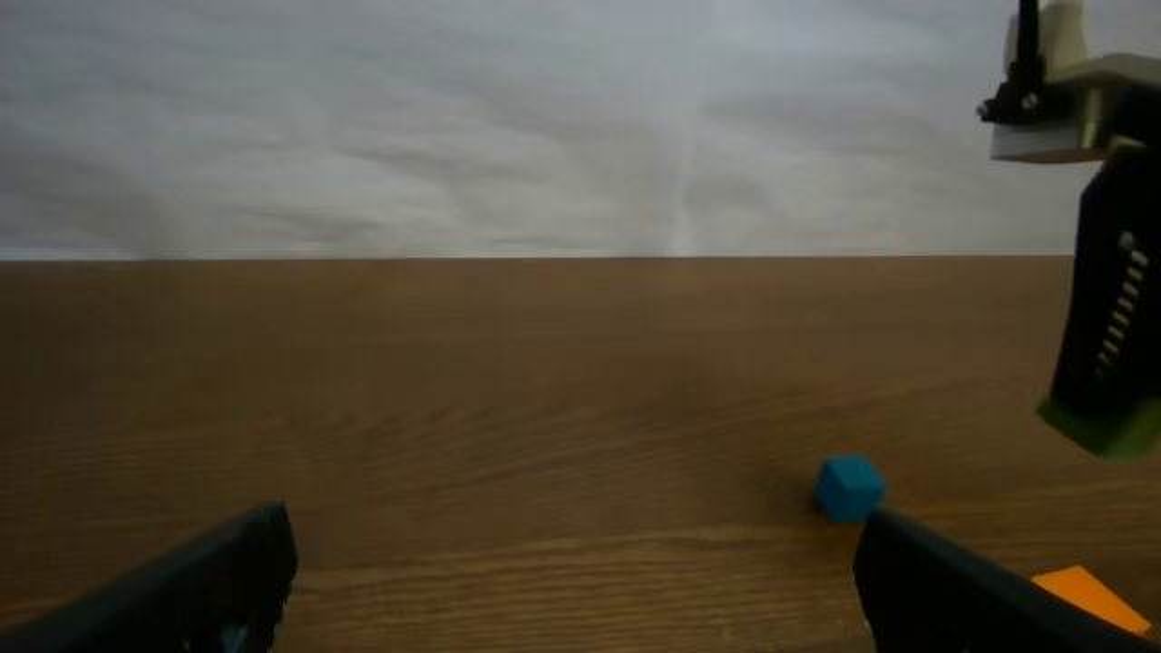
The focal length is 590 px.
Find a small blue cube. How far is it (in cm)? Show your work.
Location: (853, 487)
Edges: (849, 456), (849, 521)
Apparent size = 521 - 456 = 65 px
Real size: about 3.7 cm
Distance = focal length * real size / apparent size = 590 * 3.7 / 65 = 33.6 cm
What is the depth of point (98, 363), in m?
0.42
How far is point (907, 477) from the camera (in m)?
0.38
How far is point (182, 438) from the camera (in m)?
0.36
